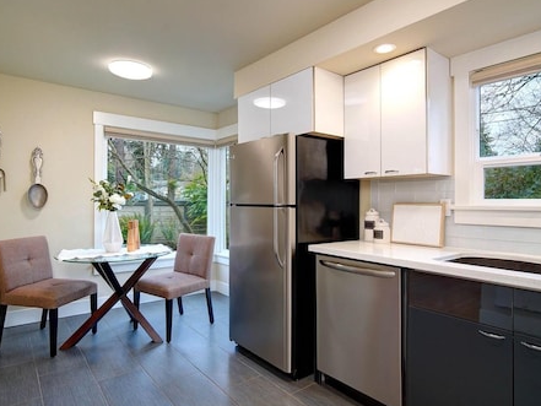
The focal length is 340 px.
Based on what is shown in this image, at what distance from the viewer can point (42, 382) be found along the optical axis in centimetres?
241

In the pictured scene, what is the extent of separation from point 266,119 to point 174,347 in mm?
2038

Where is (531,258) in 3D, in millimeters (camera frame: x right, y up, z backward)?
(1438, -301, -1872)

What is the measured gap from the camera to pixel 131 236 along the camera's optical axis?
3194 mm

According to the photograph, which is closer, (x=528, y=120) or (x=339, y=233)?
(x=528, y=120)

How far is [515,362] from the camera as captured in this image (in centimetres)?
145

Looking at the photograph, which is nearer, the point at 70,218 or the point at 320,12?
the point at 320,12

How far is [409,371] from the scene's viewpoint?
185 cm

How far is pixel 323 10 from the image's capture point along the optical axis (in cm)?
211

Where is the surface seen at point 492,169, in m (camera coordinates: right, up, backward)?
(1.43, 0.22, -2.17)

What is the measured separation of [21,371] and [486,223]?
10.9 ft

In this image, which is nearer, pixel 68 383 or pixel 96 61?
pixel 68 383

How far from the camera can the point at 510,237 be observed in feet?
6.64

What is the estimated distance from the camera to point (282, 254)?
2407mm

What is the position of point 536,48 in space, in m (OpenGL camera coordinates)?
(1.52, 0.89, -1.89)

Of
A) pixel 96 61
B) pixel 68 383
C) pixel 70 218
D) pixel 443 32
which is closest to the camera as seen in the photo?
pixel 443 32

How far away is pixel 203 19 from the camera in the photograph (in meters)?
2.25

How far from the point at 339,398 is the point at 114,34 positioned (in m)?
2.92

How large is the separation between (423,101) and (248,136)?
1.47 m

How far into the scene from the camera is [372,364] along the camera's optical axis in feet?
6.60

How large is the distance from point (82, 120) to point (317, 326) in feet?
10.5

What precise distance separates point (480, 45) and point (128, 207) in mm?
3832

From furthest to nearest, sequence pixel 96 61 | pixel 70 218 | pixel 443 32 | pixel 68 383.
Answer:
pixel 70 218
pixel 96 61
pixel 68 383
pixel 443 32
